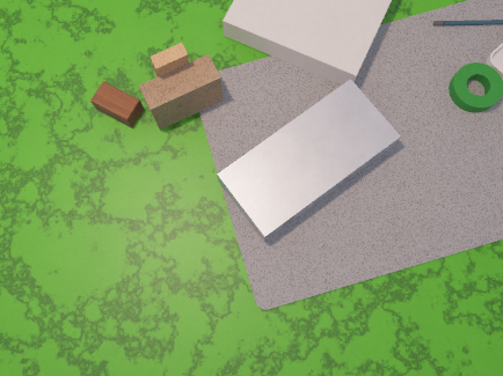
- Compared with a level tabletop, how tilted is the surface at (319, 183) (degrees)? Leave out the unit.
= 0
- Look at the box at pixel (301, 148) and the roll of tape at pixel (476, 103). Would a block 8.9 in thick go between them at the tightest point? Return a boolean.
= False
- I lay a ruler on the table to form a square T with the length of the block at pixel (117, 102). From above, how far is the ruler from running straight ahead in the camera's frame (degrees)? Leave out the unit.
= 28
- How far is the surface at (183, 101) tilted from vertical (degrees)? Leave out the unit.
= 1
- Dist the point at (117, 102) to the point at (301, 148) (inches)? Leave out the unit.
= 10.2
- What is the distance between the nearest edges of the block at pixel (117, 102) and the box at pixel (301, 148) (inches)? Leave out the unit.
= 5.7
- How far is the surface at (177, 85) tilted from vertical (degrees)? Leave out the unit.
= 90
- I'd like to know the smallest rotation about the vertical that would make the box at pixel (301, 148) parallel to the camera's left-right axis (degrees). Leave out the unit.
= 37
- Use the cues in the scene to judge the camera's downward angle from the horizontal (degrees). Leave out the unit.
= 76
